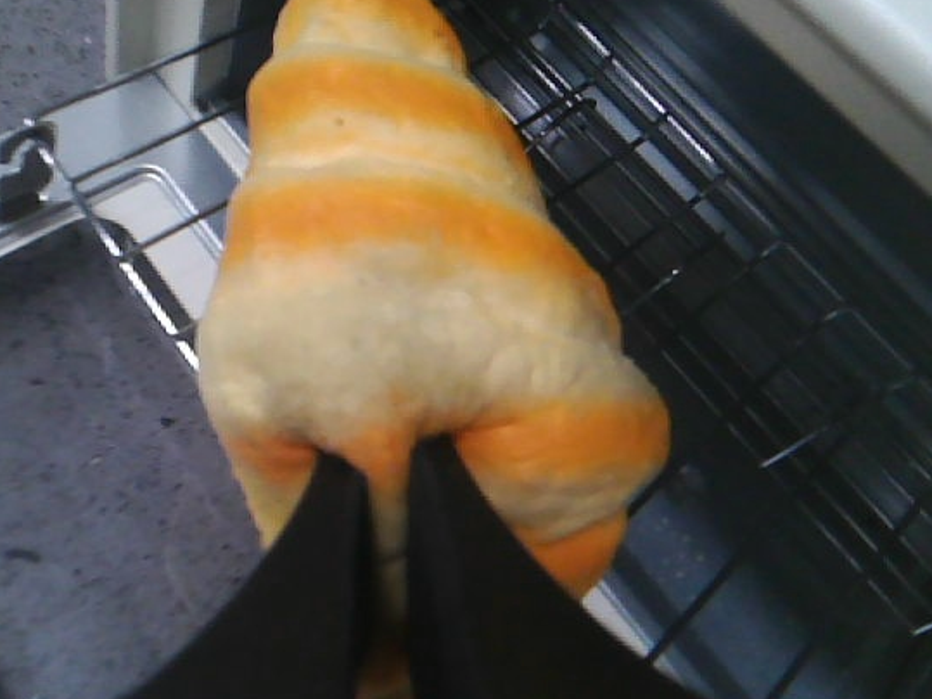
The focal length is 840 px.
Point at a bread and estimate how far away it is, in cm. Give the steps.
Position in the image: (407, 284)
Opposite edges: (212, 422), (552, 225)
Span in the image = √((552 − 212)² + (422 − 225)²) = 393 px
Actual span ≈ 5.4 cm
Distance = focal length × actual span / span in the image = 840 × 5.4 / 393 = 11.5 cm
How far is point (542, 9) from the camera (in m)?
0.314
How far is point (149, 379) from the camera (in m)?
0.257
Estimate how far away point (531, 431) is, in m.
0.106
